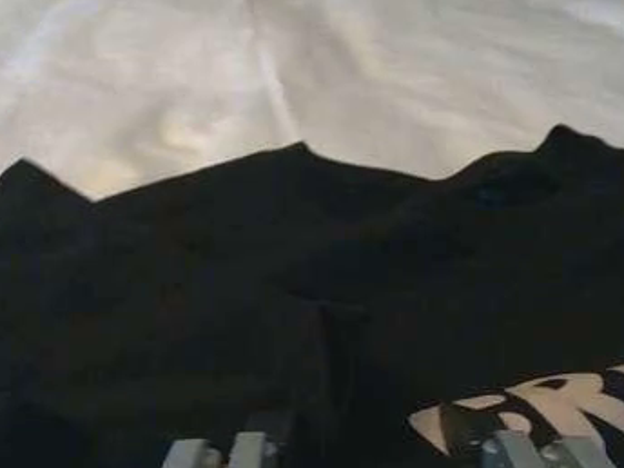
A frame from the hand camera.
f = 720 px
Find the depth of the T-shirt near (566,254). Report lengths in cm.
33 centimeters.
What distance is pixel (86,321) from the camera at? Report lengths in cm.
26 centimeters.
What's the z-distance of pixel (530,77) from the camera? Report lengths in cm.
58 centimeters.
